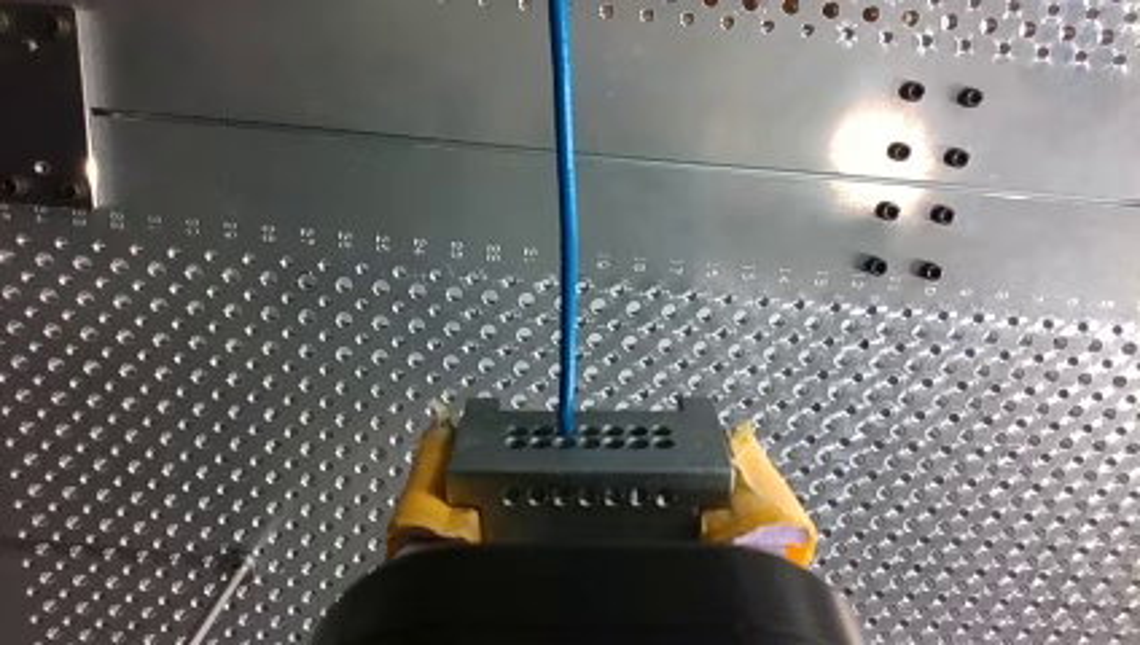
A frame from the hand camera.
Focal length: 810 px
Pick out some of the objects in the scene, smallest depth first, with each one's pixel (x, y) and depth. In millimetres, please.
1. black metal plate: [44, 141]; 414 mm
2. black screw: [12, 186]; 420 mm

